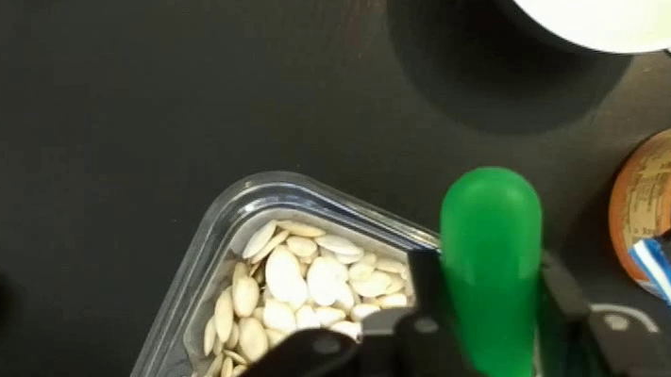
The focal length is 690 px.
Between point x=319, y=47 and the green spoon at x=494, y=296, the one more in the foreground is the green spoon at x=494, y=296.
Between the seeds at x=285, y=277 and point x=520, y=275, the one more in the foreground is point x=520, y=275.
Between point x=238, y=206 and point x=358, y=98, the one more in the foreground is point x=238, y=206.
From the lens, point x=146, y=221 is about 31.2 centimetres away.
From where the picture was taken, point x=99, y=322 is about 31.2 centimetres away.
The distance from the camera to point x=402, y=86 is 31.4 centimetres.
